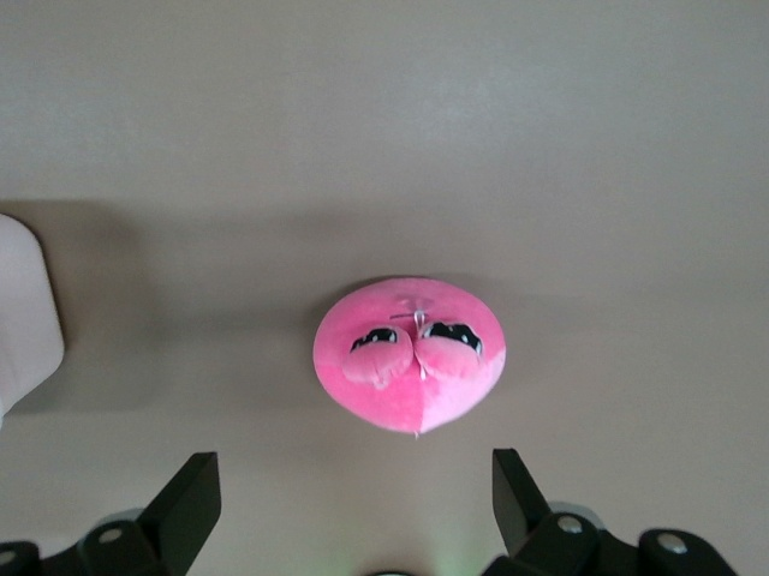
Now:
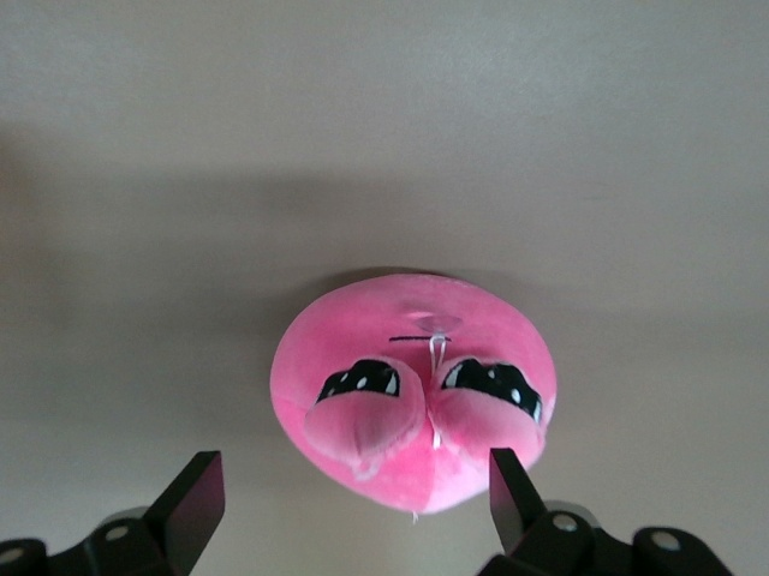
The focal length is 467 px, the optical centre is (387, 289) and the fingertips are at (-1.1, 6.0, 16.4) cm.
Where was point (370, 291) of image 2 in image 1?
[375, 290]
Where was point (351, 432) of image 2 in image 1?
[371, 362]
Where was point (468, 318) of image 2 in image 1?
[439, 301]
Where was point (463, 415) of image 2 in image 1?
[434, 350]
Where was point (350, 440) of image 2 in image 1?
[371, 366]
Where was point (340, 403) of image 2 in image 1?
[364, 349]
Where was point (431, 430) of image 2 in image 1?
[418, 366]
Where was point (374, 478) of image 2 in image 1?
[386, 388]
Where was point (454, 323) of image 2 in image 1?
[429, 304]
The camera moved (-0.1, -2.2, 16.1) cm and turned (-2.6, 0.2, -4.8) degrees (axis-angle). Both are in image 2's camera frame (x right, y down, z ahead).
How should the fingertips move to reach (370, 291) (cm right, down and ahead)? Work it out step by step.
Match in image 1: (375, 290)
Lens distortion: small
Corrected for the turn = (375, 290) rotated by (2.6, -0.2, 4.8) degrees = (374, 268)
Shift in y = 268 - 291 = -23 px
Pixels from centre = 268 - 289 = -21 px
Depth = (focal length × move down - pixels from centre × move ahead) / shift = (467 × (-2.2) - (-21) × 16.1) / (-23) = (-1027.4 - (-338.1)) / (-23) = -689.3 / (-23) = 30.0 cm
Right of the camera = (x - centre x) × depth / focal length = (370 - 387) × 30.0 / 467 = -1.1 cm
Down from the camera = (y - centre y) × depth / focal length = (291 - 289) × 30.0 / 467 = 0.1 cm
Offset = (right, down, depth) - fingertips = (-1.1, 0.1, 30.0) - (-1.1, 6.0, 16.4) = (0.0, -5.9, 13.6) cm
If I closed now, would that point be between the fingertips? no
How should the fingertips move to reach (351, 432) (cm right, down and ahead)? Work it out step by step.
Match in image 1: (371, 362)
Lens distortion: small
Corrected for the turn = (371, 362) rotated by (2.6, -0.2, 4.8) degrees = (364, 339)
Shift in y = 339 - 432 = -93 px
Pixels from centre = 339 - 289 = 50 px
Depth = (focal length × move down - pixels from centre × move ahead) / shift = (467 × (-2.2) - 50 × 16.1) / (-93) = (-1027.4 - 805) / (-93) = -1832.4 / (-93) = 19.7 cm
Right of the camera = (x - centre x) × depth / focal length = (351 - 387) × 19.7 / 467 = -1.5 cm
Down from the camera = (y - centre y) × depth / focal length = (432 - 289) × 19.7 / 467 = 6.0 cm
Offset = (right, down, depth) - fingertips = (-1.5, 6.0, 19.7) - (-1.1, 6.0, 16.4) = (-0.4, 0.0, 3.3) cm
If I closed now, would that point be between the fingertips? no
